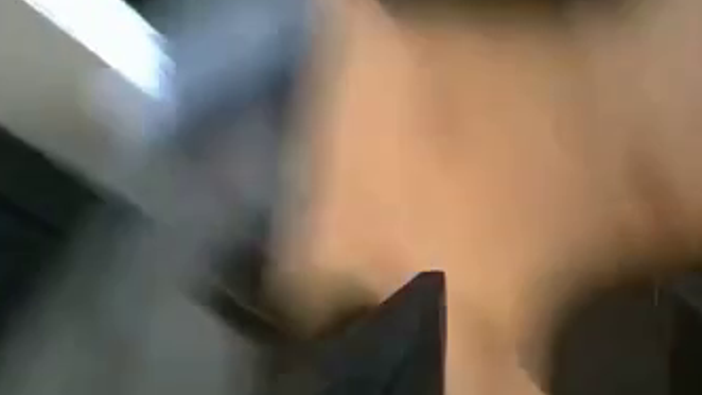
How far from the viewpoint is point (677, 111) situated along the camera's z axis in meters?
0.329

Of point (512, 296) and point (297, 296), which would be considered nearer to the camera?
point (512, 296)

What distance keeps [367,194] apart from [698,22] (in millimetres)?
219

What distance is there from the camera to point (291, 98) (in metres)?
0.539

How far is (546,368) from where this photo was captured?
0.308m

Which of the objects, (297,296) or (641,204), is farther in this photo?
(297,296)

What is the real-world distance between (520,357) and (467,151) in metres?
0.135

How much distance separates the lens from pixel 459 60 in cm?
45.0

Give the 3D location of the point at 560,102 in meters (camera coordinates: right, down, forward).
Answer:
(0.120, -0.054, 0.379)

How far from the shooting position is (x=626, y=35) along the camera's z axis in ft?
1.227

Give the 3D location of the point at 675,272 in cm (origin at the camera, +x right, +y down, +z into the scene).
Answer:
(14.5, 3.4, 29.0)

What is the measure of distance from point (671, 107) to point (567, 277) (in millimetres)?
105

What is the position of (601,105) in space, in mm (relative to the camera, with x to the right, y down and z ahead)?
(137, -51, 361)

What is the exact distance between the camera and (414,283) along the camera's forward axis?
0.321 feet

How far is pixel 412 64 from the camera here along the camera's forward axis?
0.476m

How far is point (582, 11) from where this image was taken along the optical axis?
0.405 meters

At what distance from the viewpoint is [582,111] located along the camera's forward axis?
1.204 feet

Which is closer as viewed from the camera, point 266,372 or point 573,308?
point 573,308

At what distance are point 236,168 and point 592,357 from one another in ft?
1.047

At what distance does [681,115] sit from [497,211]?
109 mm

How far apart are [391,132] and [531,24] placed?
11.4 centimetres
